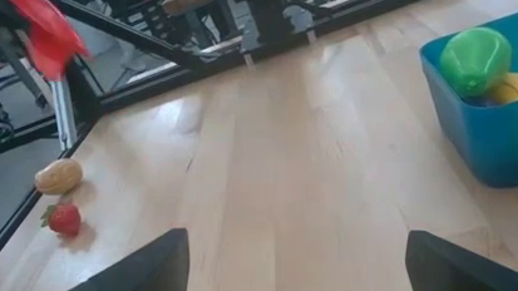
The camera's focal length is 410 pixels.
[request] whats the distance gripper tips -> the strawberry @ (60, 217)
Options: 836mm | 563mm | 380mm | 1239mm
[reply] 380mm
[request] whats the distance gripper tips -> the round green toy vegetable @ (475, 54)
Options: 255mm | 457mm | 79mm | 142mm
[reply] 255mm
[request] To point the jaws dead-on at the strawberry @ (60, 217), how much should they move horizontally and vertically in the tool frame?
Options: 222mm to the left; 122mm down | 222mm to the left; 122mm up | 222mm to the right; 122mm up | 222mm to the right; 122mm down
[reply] 222mm to the left; 122mm down
